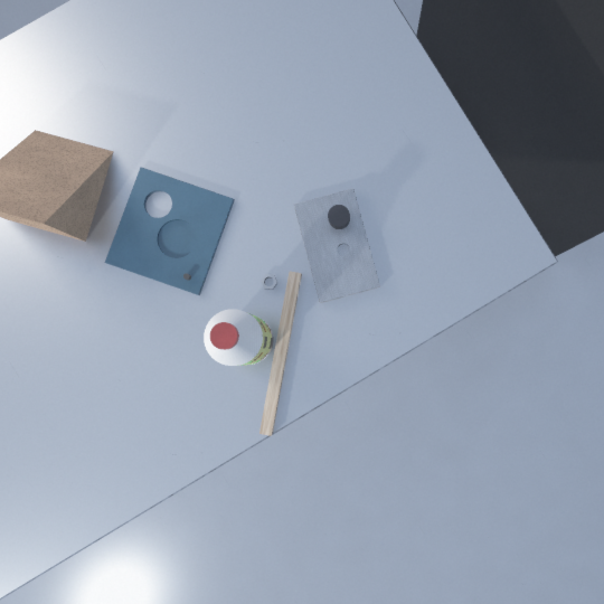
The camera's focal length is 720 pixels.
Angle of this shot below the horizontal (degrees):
84
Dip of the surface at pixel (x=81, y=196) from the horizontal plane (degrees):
90
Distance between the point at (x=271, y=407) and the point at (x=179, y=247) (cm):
24.8
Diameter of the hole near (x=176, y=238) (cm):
5.3
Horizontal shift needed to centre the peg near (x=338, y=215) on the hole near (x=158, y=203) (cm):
24.5
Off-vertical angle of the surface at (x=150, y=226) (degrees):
90
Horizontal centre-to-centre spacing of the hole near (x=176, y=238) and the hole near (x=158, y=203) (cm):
5.4
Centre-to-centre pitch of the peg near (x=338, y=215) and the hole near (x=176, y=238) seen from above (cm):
21.9
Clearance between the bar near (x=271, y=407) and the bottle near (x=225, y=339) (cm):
0.5
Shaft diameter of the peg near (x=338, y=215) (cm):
2.9
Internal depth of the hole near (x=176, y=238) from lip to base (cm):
0.5
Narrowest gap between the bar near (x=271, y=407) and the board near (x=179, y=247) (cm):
10.4
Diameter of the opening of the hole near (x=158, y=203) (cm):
3.8
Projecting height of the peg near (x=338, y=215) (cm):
2.3
